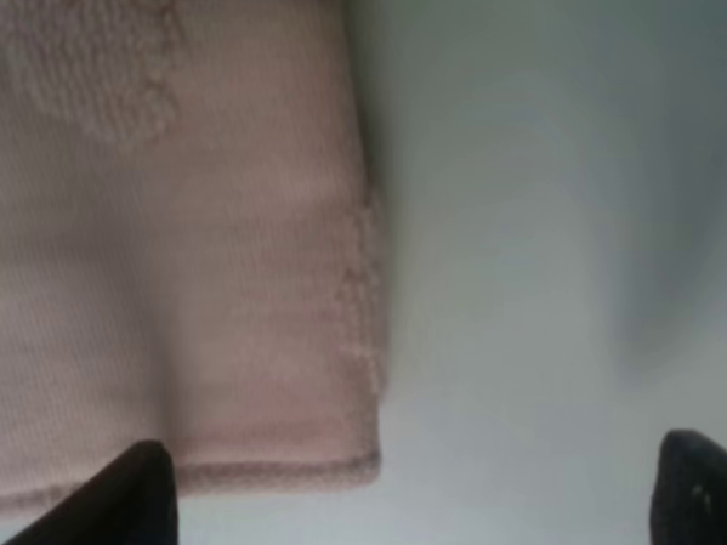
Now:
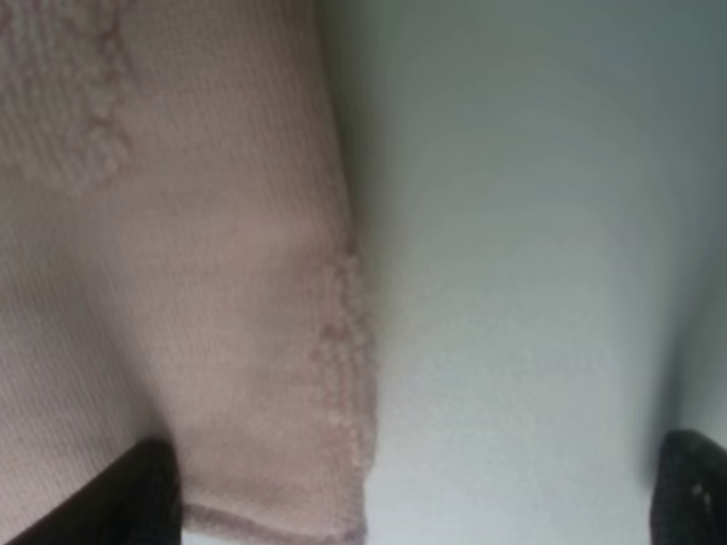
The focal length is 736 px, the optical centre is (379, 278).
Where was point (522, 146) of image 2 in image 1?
[514, 121]
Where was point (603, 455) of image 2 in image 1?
[577, 400]
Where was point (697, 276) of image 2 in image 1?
[660, 240]
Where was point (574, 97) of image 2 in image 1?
[559, 81]
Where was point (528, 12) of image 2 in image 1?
[522, 6]
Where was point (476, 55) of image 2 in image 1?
[477, 41]
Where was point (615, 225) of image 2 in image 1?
[592, 193]
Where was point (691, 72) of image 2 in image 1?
[657, 62]
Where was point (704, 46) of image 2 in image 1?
[669, 40]
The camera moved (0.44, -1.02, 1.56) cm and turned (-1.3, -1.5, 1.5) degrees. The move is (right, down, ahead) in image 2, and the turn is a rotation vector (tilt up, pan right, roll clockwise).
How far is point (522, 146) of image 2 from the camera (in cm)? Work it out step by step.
Match in image 1: (514, 121)
Lens distortion: small
With the camera's turn undone = (514, 121) rotated by (1.3, 1.5, -1.5) degrees = (530, 99)
Shift in y = 99 - 146 = -47 px
Pixels from centre = 99 - 278 = -179 px
Depth = (focal length * move down - pixels from centre * move ahead) / shift = (736 * (-1.02) - (-179) * 1.56) / (-47) = (-750.72 - (-279.24)) / (-47) = -471.48 / (-47) = 10.0 cm
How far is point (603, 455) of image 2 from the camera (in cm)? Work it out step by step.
Match in image 1: (577, 400)
Lens distortion: small
With the camera's turn undone = (577, 400) rotated by (1.3, 1.5, -1.5) degrees = (600, 378)
Shift in y = 378 - 455 = -77 px
Pixels from centre = 378 - 278 = 100 px
Depth = (focal length * move down - pixels from centre * move ahead) / shift = (736 * (-1.02) - 100 * 1.56) / (-77) = (-750.72 - 156) / (-77) = -906.72 / (-77) = 11.8 cm
